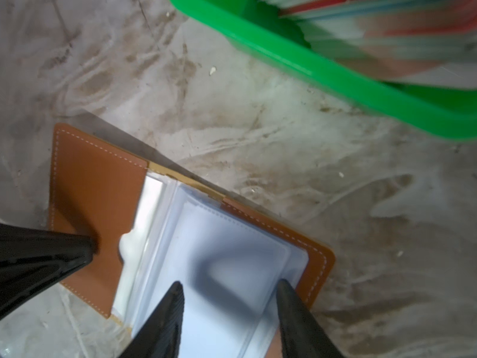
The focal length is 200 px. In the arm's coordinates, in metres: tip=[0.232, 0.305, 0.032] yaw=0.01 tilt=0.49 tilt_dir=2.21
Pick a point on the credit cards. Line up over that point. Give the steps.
Credit cards: at (413, 40)
Spot straight below the gripper: (233, 282)
Offset right in the picture ≈ 0.059 m
Offset up in the picture ≈ 0.088 m
Picture right, in the arm's axes = (cos(yaw), sin(yaw)) = (cos(0.01), sin(0.01)) = (1.000, 0.010)
Picture up, in the arm's axes = (-sin(yaw), cos(yaw)) = (-0.010, 1.000)
Move = offset right × picture right + offset up × picture up = 0.059 × (1.000, 0.010) + 0.088 × (-0.010, 1.000) = (0.058, 0.089) m
Target = tip + move = (0.232, 0.305) + (0.058, 0.089) = (0.290, 0.394) m
Distance to move = √(0.058² + 0.089²) = 0.106 m
Lined up already (within 0.02 m)? 0.106 ≥ 0.02, so no
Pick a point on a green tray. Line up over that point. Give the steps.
Green tray: at (351, 86)
Spot straight below the gripper: (233, 282)
Offset right in the picture ≈ 0.042 m
Offset up in the picture ≈ 0.075 m
Picture right, in the arm's axes = (cos(yaw), sin(yaw)) = (cos(0.01), sin(0.01)) = (1.000, 0.010)
Picture up, in the arm's axes = (-sin(yaw), cos(yaw)) = (-0.010, 1.000)
Move = offset right × picture right + offset up × picture up = 0.042 × (1.000, 0.010) + 0.075 × (-0.010, 1.000) = (0.041, 0.075) m
Target = tip + move = (0.232, 0.305) + (0.041, 0.075) = (0.273, 0.380) m
Distance to move = √(0.041² + 0.075²) = 0.085 m
Lined up already (within 0.02 m)? 0.085 ≥ 0.02, so no
